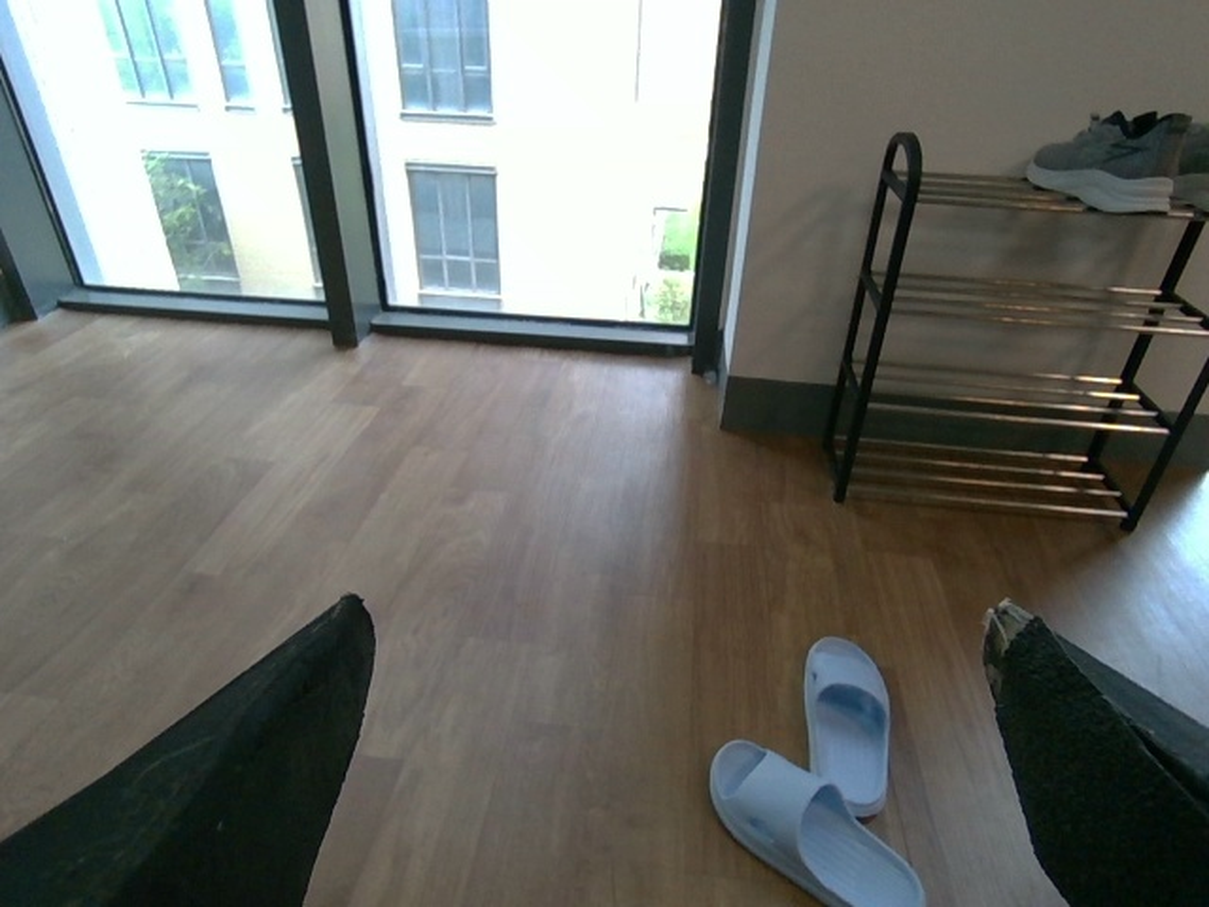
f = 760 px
Width-wise, the pale blue foam slide at [845, 688] comes in at 84 millimeters.
In camera coordinates, the pale blue foam slide at [845, 688] has a depth of 815 millimeters.
